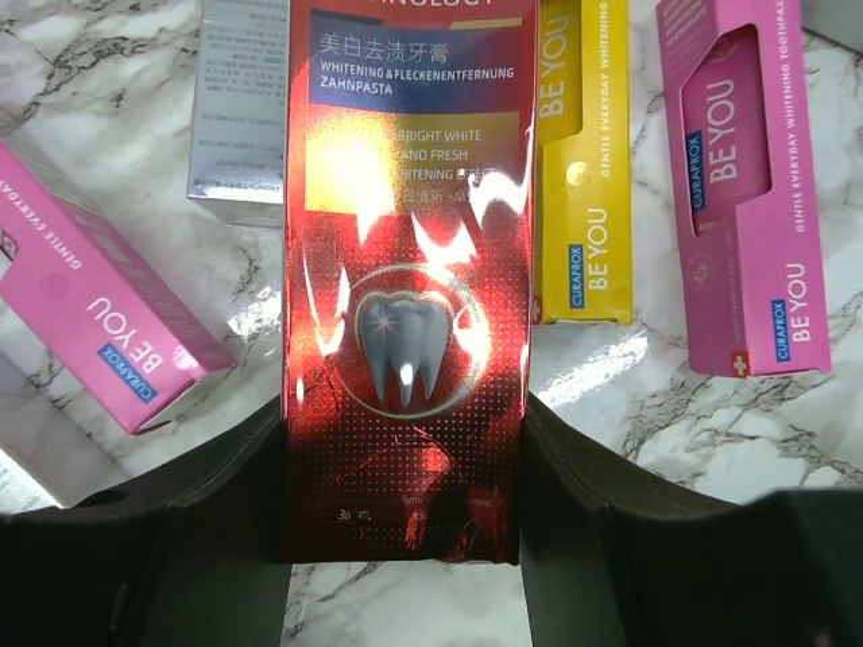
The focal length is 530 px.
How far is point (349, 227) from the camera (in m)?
0.111
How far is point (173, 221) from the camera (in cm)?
20.3
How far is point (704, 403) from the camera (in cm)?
22.3
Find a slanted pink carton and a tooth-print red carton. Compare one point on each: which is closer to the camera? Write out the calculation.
Slanted pink carton: at (95, 325), depth ~ 16.5 cm
Tooth-print red carton: at (406, 202), depth ~ 11.2 cm
Compare the depths: 11.2 < 16.5
Answer: tooth-print red carton
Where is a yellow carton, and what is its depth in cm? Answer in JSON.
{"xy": [583, 177], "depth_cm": 18.1}
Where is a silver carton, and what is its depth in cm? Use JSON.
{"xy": [240, 121], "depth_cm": 16.8}
